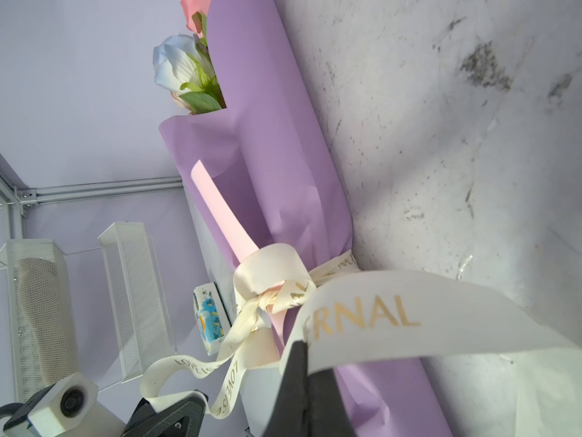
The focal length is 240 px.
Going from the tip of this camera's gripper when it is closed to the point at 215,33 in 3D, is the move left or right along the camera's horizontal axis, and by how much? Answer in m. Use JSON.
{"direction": "left", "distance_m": 0.068}

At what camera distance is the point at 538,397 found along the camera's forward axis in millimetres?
121

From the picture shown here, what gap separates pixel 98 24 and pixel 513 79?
0.545m

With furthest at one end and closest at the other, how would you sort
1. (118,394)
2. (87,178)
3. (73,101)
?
(87,178) > (118,394) > (73,101)

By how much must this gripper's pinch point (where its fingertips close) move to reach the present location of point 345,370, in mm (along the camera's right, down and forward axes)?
(31, 44, 64)

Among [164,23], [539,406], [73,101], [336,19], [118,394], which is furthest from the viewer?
[118,394]

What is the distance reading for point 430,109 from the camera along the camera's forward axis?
0.141 meters

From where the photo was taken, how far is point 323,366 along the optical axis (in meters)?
0.075

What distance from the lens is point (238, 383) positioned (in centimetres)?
22.0

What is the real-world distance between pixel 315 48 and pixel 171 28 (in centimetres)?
35.6

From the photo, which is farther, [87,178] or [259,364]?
[87,178]

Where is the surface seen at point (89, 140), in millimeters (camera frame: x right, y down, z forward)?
(-464, -169, 592)

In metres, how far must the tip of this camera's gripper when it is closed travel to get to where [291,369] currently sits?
0.019

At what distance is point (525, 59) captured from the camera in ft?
0.338

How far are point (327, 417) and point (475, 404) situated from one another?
156 mm

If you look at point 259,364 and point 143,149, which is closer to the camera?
point 259,364

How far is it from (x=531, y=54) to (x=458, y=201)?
0.231 ft

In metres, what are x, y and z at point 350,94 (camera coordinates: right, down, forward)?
(0.048, -0.092, 0.190)

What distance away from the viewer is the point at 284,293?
0.163m

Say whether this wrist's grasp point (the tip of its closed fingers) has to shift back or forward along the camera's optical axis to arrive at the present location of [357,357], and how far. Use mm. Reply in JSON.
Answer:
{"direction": "back", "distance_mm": 22}

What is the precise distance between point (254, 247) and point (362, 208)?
92 millimetres

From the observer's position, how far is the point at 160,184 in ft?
2.666

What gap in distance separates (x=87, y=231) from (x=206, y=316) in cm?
40.7

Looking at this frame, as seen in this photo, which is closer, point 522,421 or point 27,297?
point 522,421

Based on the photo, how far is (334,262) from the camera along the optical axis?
17.7cm

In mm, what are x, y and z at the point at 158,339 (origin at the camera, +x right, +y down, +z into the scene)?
(-294, 252, 575)

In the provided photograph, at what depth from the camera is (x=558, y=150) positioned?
0.328 feet
